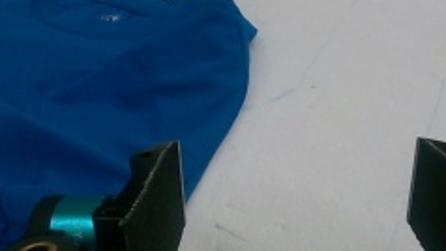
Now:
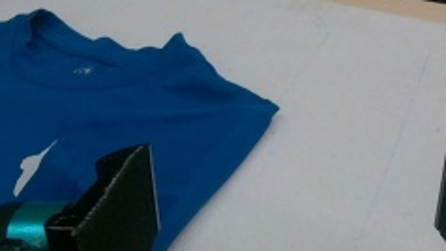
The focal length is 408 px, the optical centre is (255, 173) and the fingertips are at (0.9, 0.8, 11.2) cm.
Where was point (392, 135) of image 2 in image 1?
[433, 94]
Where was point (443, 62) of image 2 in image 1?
out of view
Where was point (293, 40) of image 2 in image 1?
out of view
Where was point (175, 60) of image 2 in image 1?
[205, 11]
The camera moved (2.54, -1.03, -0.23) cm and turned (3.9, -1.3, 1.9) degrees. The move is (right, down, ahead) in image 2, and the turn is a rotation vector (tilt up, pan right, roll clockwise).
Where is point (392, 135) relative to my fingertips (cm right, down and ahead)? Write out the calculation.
In image 1: (433, 94)
Lens distortion: small
Corrected for the turn = (433, 94) rotated by (-3.9, 1.3, -1.9) degrees = (440, 116)
Disparity in x = 440 - 392 = 48 px
Pixels from centre = 440 - 255 = 185 px
Depth = (focal length * move right - pixels from centre * move ahead) / disparity = (408 * 2.54 - 185 * (-0.23)) / 48 = (1036.32 - (-42.55)) / 48 = 1078.87 / 48 = 22.5 cm
Right of the camera = (x - centre x) * depth / focal length = (392 - 255) * 22.5 / 408 = 7.6 cm
Down from the camera = (y - centre y) * depth / focal length = (135 - 173) * 22.5 / 408 = -2.1 cm
Offset = (right, down, depth) - fingertips = (7.6, -2.1, 22.5) - (0.9, 0.8, 11.2) = (6.7, -2.9, 11.3) cm
If I closed now, would that point be between the fingertips? no
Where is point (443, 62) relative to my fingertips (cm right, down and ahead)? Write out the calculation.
In image 1: out of view, so can't triangulate
Depth ≈ 26.3 cm
Right of the camera = (x - centre x) * depth / focal length = (443 - 255) * 26.3 / 408 = 12.1 cm
Down from the camera = (y - centre y) * depth / focal length = (62 - 173) * 26.3 / 408 = -7.2 cm
Offset = (right, down, depth) - fingertips = (12.1, -7.2, 26.3) - (0.9, 0.8, 11.2) = (11.2, -8.0, 15.1) cm
If I closed now, would that point be between the fingertips? no
